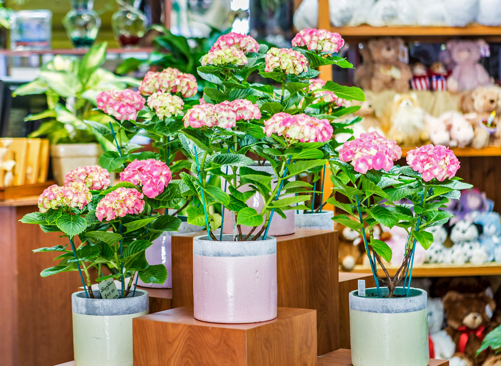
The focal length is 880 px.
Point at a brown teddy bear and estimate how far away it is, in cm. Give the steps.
Pixel: (468, 323)
Opposite edges: (466, 293), (471, 365)
Apparent size = sqrt((471 - 466)**2 + (365 - 293)**2) = 72 px
Real size ~ 24.7 cm
Depth = focal length * real size / apparent size = 880 * 24.7 / 72 = 301.9 cm
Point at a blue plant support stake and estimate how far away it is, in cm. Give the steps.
Pixel: (367, 247)
Opposite edges: (355, 195), (379, 296)
Apparent size = sqrt((379 - 355)**2 + (296 - 195)**2) = 104 px
Real size ~ 20.4 cm
Depth = focal length * real size / apparent size = 880 * 20.4 / 104 = 172.6 cm
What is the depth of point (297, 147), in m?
1.58
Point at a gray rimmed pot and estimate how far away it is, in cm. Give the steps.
Pixel: (234, 280)
Opposite edges: (193, 247), (276, 311)
Apparent size = sqrt((276 - 193)**2 + (311 - 247)**2) = 105 px
Real size ~ 19.1 cm
Depth = focal length * real size / apparent size = 880 * 19.1 / 105 = 160.1 cm
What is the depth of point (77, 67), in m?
3.03
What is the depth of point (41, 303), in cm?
273.4
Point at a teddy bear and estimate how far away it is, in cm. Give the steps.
Pixel: (436, 331)
Opposite edges: (432, 298), (443, 359)
Apparent size = sqrt((443 - 432)**2 + (359 - 298)**2) = 62 px
Real size ~ 21.5 cm
Depth = focal length * real size / apparent size = 880 * 21.5 / 62 = 305.2 cm
